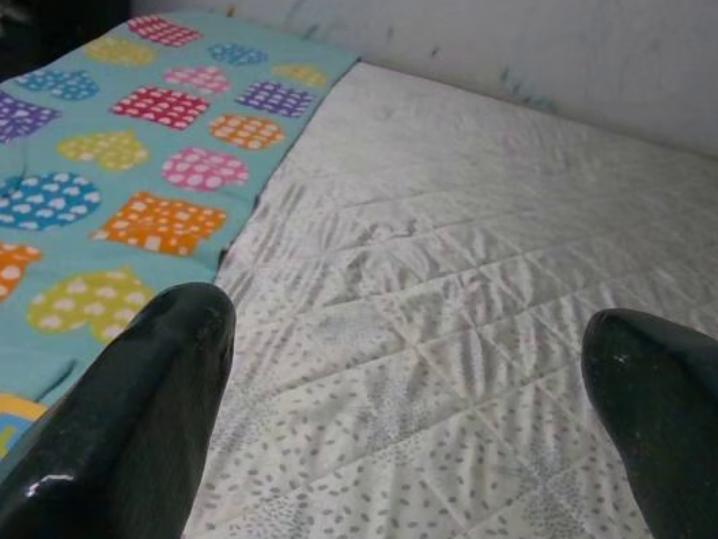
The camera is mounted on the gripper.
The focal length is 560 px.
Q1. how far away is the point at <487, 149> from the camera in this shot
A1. ~111.6 cm.

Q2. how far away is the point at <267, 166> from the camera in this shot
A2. ~87.6 cm.

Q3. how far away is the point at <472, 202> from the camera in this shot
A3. ~91.9 cm.

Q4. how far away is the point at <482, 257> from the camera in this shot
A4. ~79.1 cm.

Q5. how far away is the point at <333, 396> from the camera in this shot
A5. ~53.9 cm.

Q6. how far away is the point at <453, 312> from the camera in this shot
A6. ~67.9 cm.

